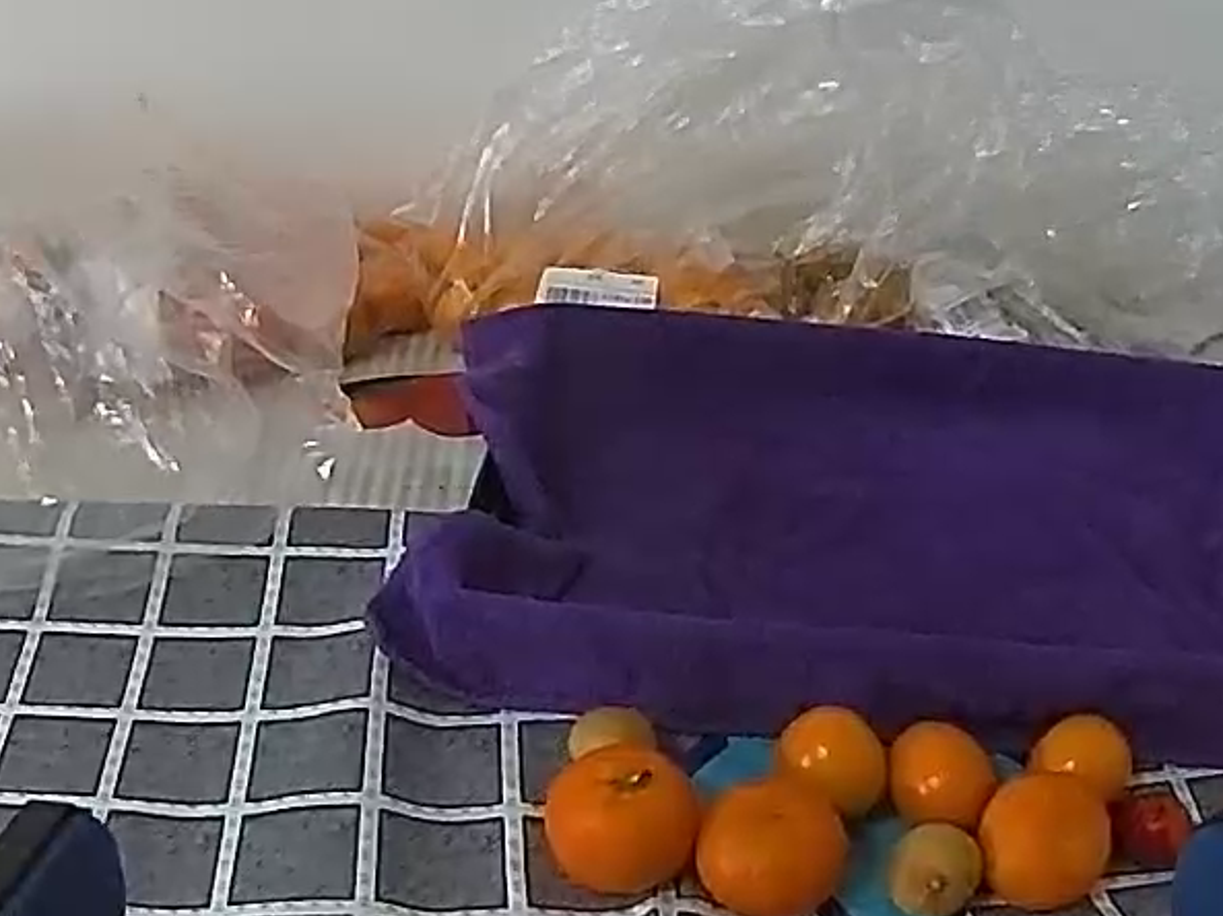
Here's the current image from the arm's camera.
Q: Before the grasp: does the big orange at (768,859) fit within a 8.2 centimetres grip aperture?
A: Yep
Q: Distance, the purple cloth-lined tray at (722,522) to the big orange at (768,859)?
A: ~17.3 centimetres
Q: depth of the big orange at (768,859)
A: ~32.2 centimetres
